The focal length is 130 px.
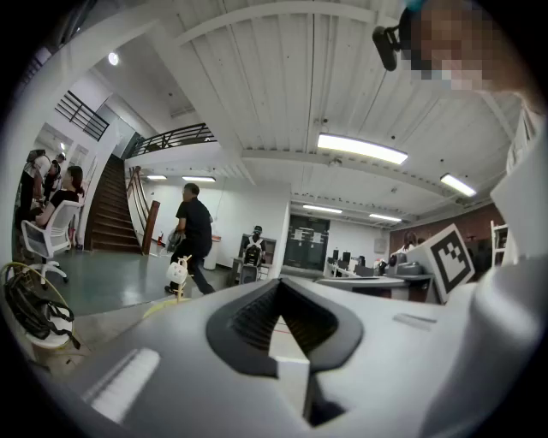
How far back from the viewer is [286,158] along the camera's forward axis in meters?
2.169

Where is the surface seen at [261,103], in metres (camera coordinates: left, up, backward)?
(0.179, 1.476, -1.328)

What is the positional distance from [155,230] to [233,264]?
3.497 meters

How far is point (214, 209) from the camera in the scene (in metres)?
3.531

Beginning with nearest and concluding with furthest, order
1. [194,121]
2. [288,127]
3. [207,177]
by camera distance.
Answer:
1. [288,127]
2. [207,177]
3. [194,121]

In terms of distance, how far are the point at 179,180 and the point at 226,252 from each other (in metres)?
3.248

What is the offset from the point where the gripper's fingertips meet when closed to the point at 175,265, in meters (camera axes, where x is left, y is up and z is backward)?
(0.533, -0.199, -0.442)

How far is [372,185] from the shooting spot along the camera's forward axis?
102.70 inches

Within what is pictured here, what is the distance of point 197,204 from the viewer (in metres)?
1.493

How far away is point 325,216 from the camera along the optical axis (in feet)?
17.133

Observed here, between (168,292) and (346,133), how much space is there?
3.190 meters

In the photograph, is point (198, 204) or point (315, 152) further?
point (315, 152)

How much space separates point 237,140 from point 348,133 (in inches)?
70.46

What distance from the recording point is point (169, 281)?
5.017 feet

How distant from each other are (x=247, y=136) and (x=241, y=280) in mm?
2581

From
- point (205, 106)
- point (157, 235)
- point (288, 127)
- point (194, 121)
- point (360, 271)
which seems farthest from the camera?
point (194, 121)

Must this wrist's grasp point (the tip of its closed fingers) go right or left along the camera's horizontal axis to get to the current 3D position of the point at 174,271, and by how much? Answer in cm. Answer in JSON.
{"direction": "left", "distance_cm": 52.4}

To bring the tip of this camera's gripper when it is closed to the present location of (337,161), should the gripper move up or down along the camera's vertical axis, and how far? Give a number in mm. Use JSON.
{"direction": "up", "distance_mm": 877}

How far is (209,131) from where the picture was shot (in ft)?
9.219

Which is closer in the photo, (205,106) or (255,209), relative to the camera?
(205,106)

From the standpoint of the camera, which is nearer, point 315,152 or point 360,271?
point 315,152

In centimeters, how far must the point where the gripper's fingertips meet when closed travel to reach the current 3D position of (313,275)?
559.9

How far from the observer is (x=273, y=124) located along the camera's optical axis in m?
1.658

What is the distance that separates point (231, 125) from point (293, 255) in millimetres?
4888

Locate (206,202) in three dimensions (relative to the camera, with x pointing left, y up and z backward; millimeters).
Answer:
(2078, 465, -3616)

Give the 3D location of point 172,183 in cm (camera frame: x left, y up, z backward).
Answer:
(384.1, 127.8, -398.3)

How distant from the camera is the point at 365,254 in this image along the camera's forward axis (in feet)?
16.192
